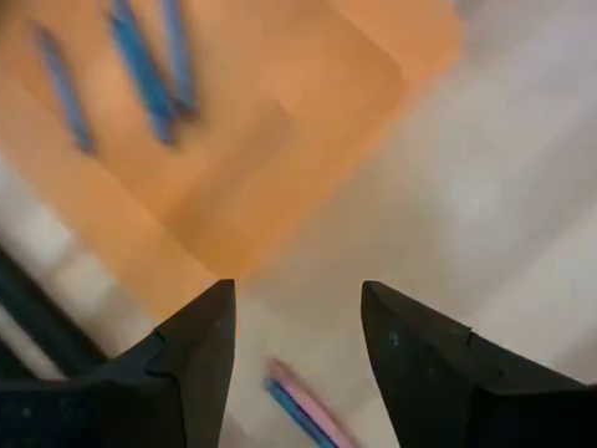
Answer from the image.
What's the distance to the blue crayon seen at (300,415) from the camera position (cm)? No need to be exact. 25 centimetres.
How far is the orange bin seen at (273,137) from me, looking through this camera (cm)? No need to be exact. 24 centimetres.
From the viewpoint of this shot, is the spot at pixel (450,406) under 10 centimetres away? Yes.
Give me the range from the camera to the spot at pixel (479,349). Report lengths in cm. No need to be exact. 7 centimetres.
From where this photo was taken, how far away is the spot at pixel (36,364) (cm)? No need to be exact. 27 centimetres.
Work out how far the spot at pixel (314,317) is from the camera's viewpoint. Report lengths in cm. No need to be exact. 24 centimetres.
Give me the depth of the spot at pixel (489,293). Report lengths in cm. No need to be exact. 23 centimetres.
